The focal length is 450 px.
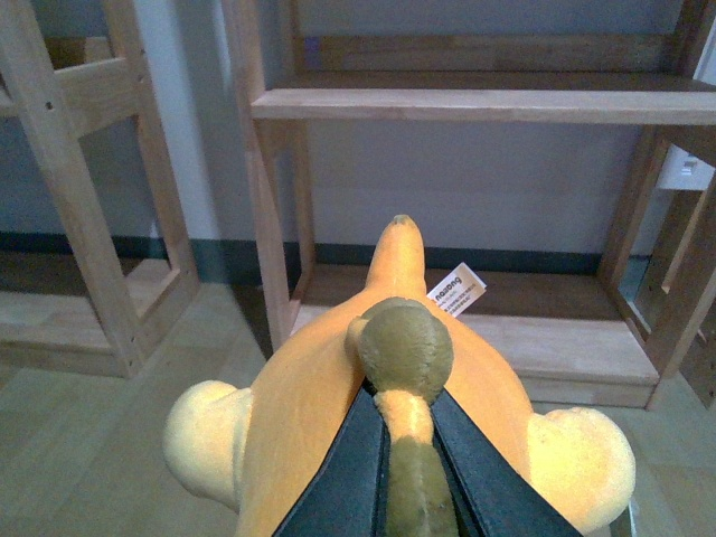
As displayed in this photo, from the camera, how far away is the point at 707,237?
0.62m

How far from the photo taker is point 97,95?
0.67 metres

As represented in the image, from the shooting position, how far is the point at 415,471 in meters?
0.07

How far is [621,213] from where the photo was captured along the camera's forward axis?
0.85m

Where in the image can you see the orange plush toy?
[308,380]

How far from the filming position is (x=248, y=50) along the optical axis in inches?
20.70

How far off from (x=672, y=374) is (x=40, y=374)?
1.10 m

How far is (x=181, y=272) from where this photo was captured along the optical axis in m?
0.97

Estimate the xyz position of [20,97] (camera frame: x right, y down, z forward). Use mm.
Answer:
(-424, -221, 555)

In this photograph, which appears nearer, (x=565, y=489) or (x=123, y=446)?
(x=565, y=489)

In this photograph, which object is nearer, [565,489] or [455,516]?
[455,516]

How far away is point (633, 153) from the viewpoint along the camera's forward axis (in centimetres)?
79.5

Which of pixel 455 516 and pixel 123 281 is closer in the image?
pixel 455 516

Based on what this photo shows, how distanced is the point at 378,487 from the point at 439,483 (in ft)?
0.04

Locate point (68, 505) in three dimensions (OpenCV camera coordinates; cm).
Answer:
(-40.8, 32.7, 62.2)

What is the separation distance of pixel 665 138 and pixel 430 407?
831mm

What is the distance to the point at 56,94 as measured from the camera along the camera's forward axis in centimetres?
59.8

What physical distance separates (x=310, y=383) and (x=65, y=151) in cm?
68.6
